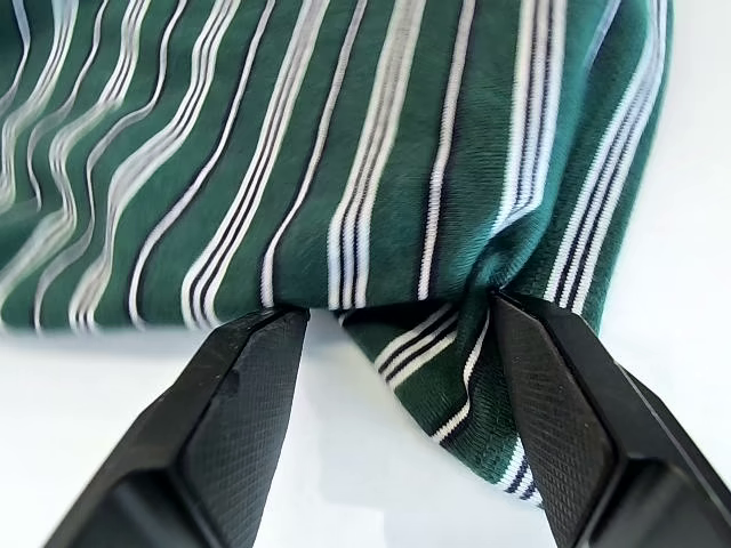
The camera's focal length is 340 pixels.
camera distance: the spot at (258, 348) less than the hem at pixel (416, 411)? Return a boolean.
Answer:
True
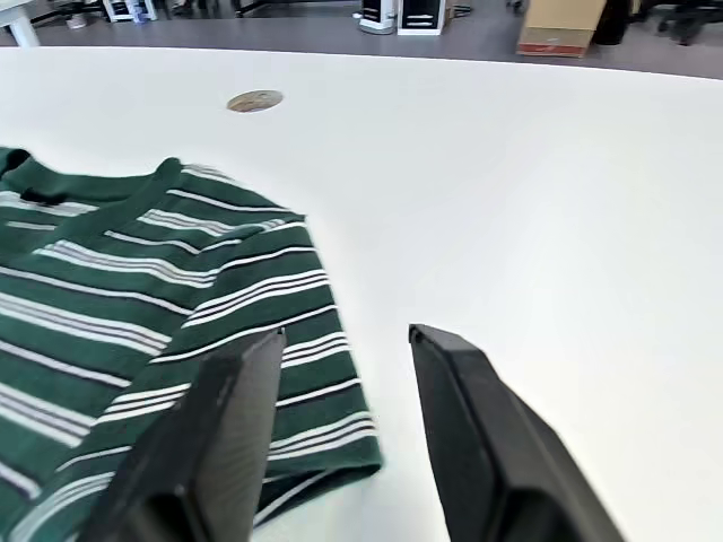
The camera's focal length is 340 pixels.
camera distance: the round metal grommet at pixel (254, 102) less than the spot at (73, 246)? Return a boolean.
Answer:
False
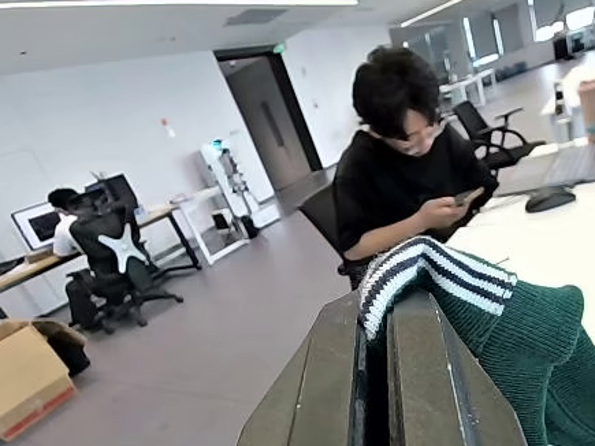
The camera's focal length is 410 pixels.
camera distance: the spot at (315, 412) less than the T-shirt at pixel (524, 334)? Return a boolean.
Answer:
True
